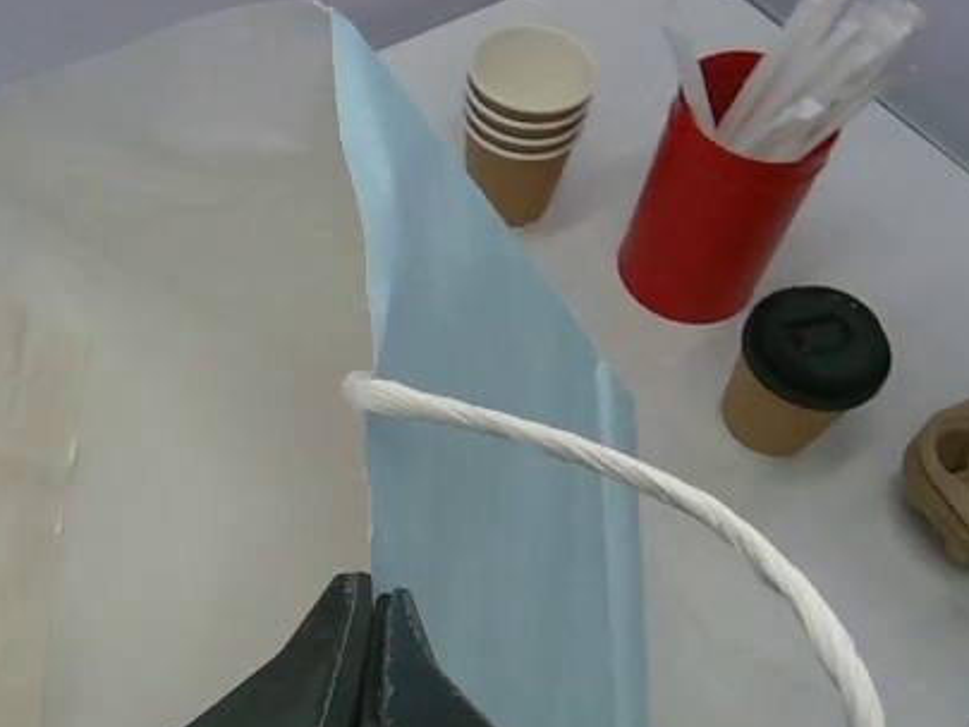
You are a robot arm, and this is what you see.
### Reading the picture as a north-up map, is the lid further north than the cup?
no

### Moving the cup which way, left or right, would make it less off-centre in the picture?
left

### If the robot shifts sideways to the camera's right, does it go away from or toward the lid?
toward

